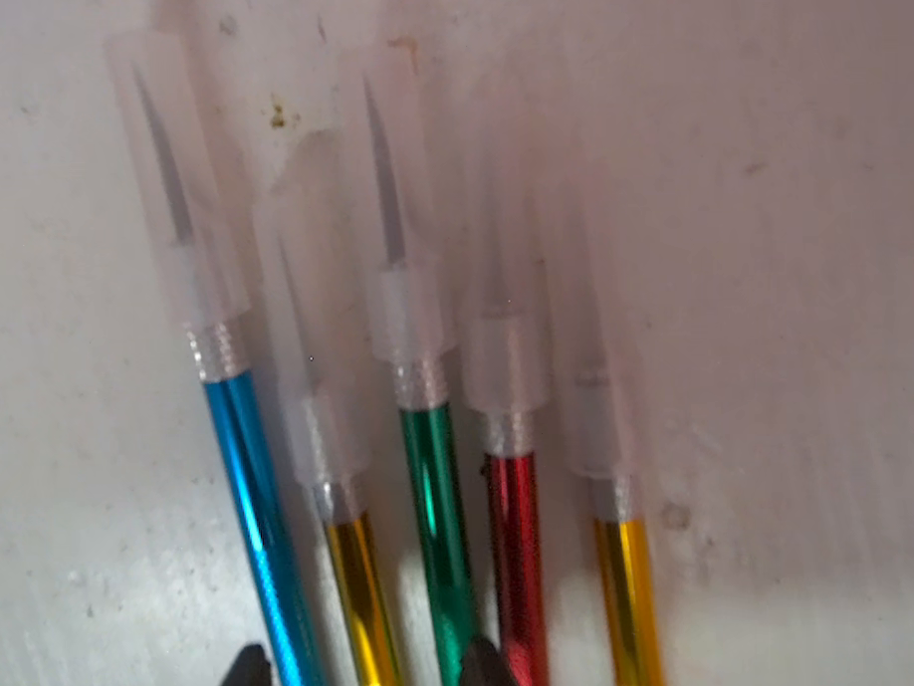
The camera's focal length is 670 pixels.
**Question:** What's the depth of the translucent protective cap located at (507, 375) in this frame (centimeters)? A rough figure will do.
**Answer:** 10 cm

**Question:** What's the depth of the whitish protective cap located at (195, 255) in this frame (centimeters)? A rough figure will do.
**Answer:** 11 cm

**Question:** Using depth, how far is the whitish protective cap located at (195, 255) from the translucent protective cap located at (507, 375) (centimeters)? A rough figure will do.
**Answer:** 5 cm

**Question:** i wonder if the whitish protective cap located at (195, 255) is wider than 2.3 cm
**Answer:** No

